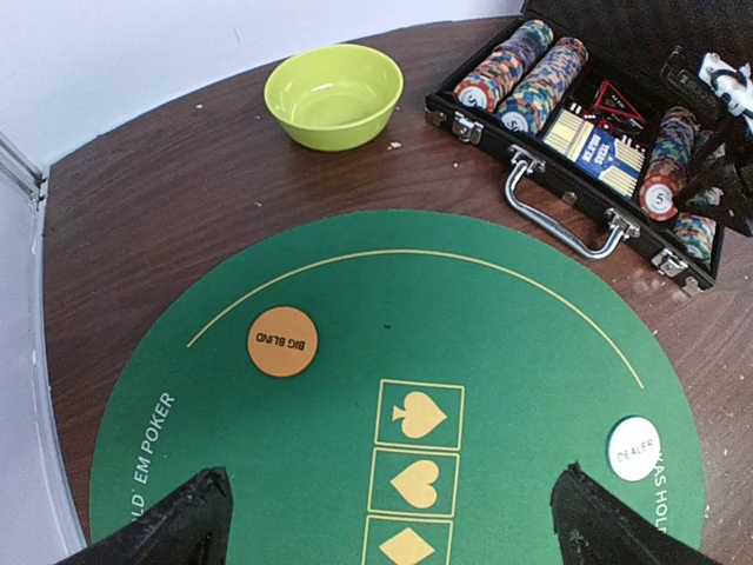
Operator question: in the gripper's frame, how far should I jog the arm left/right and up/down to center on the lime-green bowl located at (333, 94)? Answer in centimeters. Left 5.6 centimeters, up 11.4 centimeters
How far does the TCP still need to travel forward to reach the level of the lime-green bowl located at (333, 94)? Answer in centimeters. Approx. 31.4 centimeters
